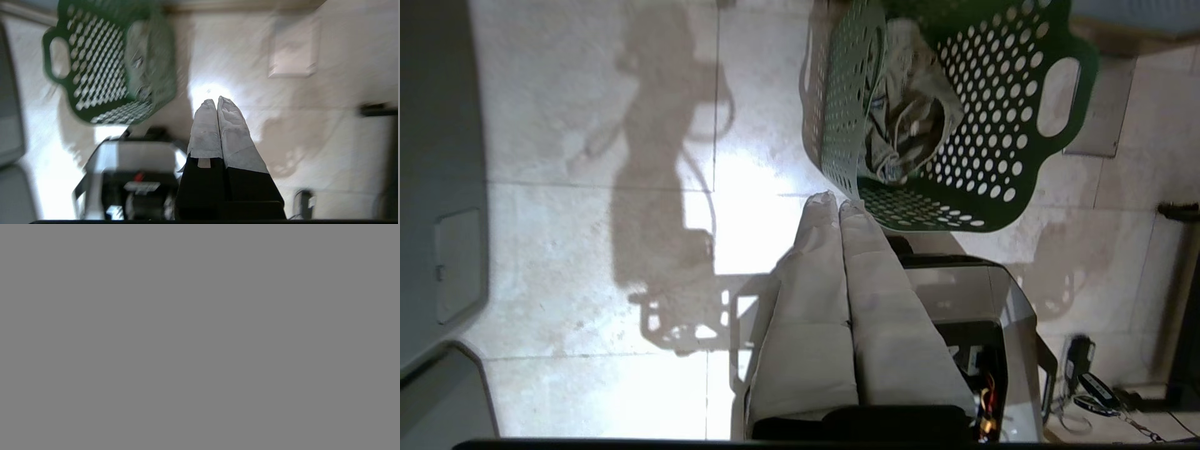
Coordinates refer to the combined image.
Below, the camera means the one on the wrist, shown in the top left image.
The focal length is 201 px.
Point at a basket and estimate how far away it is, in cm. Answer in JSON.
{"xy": [93, 78], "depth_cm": 66.3}
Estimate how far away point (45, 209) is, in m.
1.098
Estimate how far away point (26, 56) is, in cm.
97.2
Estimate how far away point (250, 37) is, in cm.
75.2
